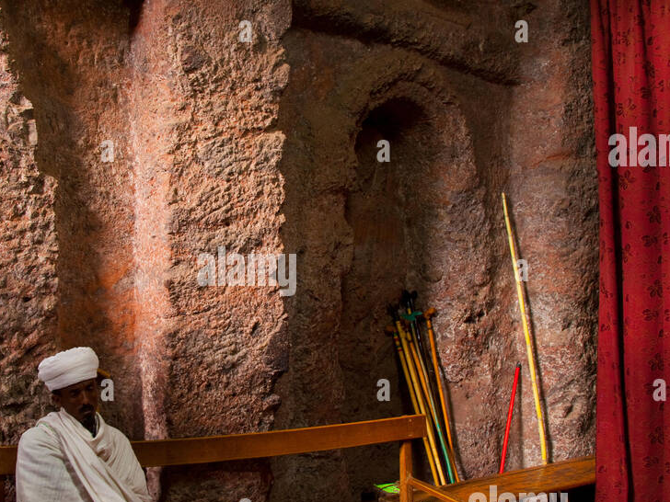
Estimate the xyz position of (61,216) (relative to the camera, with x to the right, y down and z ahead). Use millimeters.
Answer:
(-1206, -155, 2878)

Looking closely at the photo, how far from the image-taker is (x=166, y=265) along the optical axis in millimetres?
2900

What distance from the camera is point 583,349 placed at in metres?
4.37

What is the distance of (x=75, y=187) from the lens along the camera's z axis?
2977mm

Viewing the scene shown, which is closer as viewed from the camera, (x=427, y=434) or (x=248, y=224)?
(x=248, y=224)

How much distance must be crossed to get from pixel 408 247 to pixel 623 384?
58.7 inches

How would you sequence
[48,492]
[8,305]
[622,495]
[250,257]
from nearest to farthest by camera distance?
[48,492]
[8,305]
[250,257]
[622,495]

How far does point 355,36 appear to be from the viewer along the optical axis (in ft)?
13.0

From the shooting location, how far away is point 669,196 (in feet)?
12.5

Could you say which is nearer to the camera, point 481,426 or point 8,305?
point 8,305

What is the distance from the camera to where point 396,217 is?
4.53m

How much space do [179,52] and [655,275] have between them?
274 cm

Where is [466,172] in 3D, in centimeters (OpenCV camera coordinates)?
(79, -48, 442)

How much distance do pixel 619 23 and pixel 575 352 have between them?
189cm

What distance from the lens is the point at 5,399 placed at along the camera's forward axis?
255 cm

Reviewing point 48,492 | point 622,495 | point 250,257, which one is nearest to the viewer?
point 48,492

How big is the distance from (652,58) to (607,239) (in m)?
0.98

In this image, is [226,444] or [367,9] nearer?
[226,444]

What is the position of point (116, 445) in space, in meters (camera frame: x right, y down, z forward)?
(-0.79, 0.70, 2.32)

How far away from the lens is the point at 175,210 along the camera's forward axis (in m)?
2.93

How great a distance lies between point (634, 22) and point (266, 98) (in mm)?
2169

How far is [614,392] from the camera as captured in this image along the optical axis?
3.96 metres

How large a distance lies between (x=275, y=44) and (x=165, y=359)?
5.06ft
